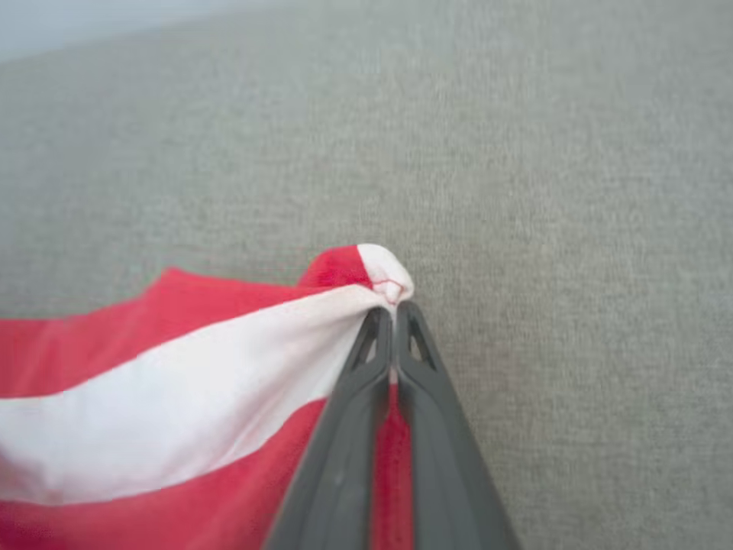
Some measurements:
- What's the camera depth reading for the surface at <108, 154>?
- 22.0 cm
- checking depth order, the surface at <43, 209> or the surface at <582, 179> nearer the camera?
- the surface at <582, 179>
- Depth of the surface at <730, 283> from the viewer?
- 11.2 cm
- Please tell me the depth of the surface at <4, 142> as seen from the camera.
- 25.4 cm
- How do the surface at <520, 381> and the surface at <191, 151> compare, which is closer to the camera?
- the surface at <520, 381>
